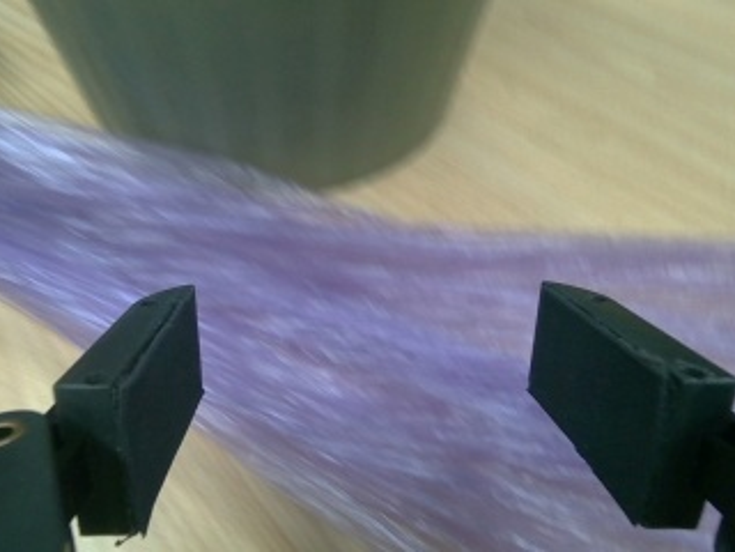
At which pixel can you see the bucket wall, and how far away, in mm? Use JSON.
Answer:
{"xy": [274, 79], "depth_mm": 145}

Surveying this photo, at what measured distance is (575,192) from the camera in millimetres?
200

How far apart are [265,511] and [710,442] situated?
0.094 metres

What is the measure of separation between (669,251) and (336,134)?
4.89 inches

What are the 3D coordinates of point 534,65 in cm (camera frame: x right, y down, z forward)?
(8.0, -10.2, 24.8)

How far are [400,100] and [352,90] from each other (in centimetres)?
2.2

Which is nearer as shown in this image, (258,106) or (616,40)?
(258,106)

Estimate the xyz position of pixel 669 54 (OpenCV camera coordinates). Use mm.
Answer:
(151, -111, 263)

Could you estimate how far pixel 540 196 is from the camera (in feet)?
0.645

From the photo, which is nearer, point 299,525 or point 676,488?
point 676,488

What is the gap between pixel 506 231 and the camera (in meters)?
0.184

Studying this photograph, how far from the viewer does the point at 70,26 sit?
143mm

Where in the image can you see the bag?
[354,346]

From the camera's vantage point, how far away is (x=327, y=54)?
14.1 centimetres

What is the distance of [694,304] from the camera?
173mm

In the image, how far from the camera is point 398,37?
0.485ft

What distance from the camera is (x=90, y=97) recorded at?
0.176 metres

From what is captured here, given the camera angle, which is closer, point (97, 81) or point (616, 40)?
point (97, 81)

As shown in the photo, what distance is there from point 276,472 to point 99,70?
0.136 metres
